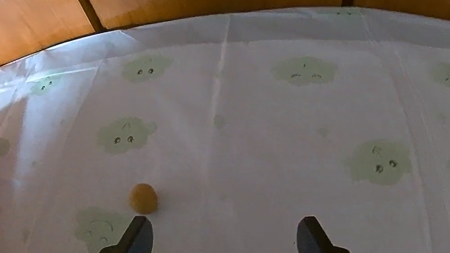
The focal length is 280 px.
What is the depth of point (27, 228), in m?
0.215
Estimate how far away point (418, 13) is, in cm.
30.0
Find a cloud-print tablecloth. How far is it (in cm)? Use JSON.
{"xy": [274, 146], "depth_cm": 22.4}
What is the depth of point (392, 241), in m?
0.166
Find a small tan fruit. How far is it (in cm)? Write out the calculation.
Pixel: (143, 198)
Opposite edges: (128, 199), (158, 199)
Size in the image = 158 - 128 = 30 px
True size ≈ 2.3 cm
Depth = focal length · true size / size in the image = 280 · 2.3 / 30 = 21.5 cm
